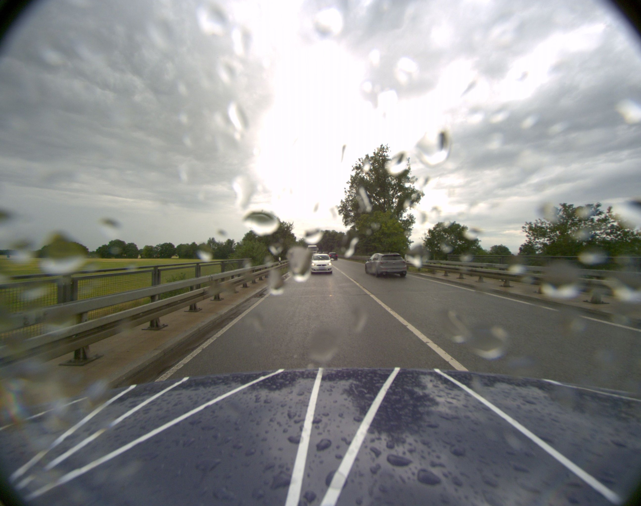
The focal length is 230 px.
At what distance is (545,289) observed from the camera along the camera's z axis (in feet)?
21.8

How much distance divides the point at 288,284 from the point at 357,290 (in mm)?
4038

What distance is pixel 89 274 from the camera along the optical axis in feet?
177

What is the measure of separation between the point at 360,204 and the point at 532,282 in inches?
2339

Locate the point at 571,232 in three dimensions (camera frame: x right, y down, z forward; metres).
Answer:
(25.12, -2.33, 22.61)

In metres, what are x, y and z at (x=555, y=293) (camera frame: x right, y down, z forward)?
(6.47, 1.04, 6.24)

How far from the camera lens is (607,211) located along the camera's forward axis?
76.9 feet

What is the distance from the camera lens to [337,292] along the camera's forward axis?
384 inches

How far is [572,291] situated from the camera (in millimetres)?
5901

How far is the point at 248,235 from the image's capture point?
55504 mm

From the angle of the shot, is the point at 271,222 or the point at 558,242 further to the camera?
the point at 271,222

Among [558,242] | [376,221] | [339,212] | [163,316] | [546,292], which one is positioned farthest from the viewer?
[339,212]

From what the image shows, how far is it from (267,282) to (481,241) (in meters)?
48.7

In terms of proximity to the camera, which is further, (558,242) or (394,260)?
(558,242)

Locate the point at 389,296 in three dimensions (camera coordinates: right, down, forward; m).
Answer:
(2.58, 1.58, 8.59)

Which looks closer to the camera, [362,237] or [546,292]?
[546,292]

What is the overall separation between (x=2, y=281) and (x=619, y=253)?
284 ft

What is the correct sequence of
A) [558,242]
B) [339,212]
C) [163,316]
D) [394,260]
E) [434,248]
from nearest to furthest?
[163,316] < [394,260] < [558,242] < [434,248] < [339,212]

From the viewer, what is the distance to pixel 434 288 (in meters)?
10.3

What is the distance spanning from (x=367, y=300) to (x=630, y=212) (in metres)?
32.6

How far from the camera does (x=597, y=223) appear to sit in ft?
76.9

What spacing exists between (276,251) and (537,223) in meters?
38.1

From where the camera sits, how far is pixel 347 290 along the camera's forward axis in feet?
33.7
